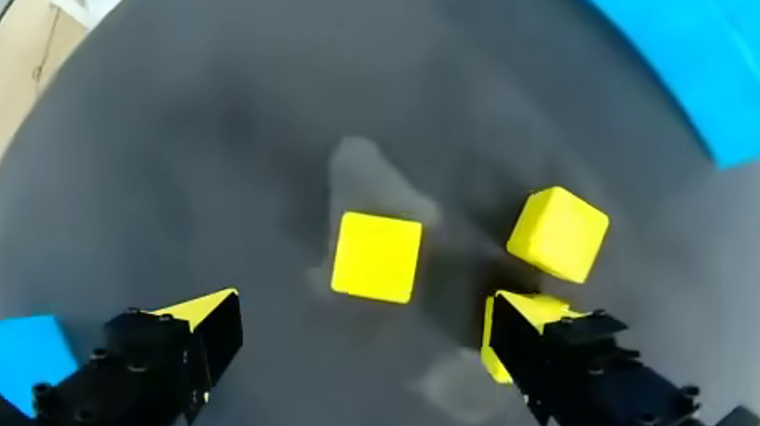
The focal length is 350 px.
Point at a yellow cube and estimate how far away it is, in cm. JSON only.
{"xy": [375, 256], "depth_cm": 12.7}
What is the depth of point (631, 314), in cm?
13.6
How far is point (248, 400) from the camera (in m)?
0.146
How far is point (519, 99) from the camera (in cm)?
16.4
